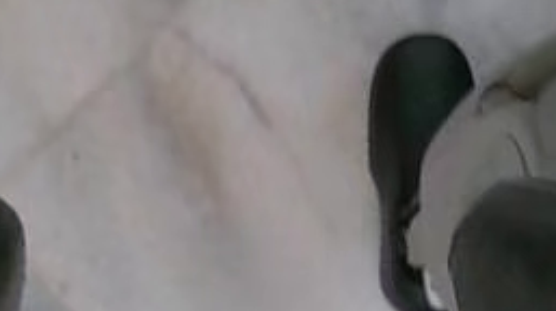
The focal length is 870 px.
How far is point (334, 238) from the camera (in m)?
0.605
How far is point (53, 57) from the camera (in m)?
0.611
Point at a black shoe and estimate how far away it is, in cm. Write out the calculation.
Location: (422, 76)
Edge pixels: (396, 307), (427, 35)
Apparent span = √((427 - 396)² + (307 - 35)²) = 274 px
Physical span ≈ 18.5 cm
Distance = focal length · physical span / apparent span = 870 · 18.5 / 274 = 58.7 cm
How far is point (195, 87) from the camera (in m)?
0.602
